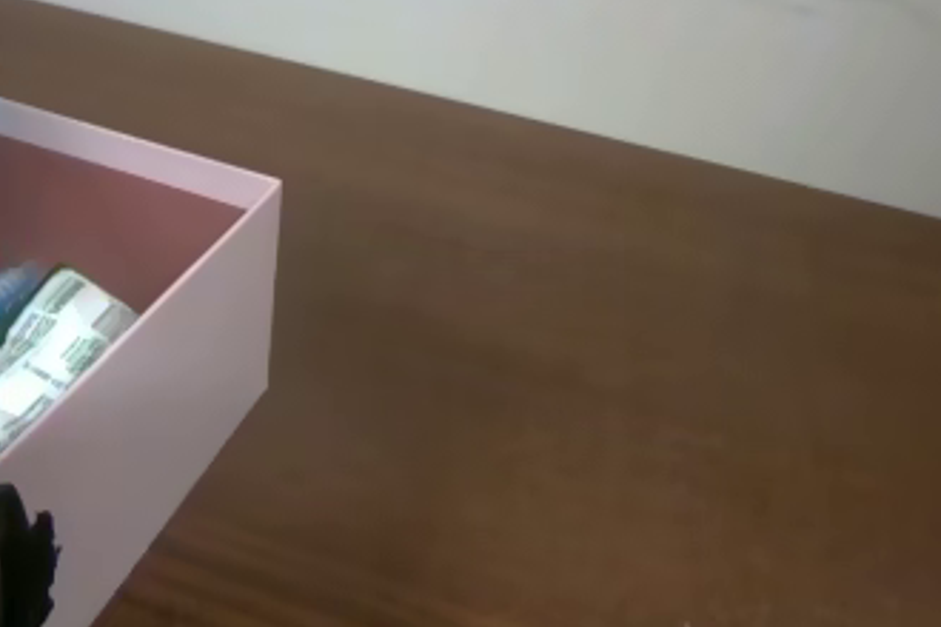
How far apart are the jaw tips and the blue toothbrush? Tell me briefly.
That's about 11.7 inches.
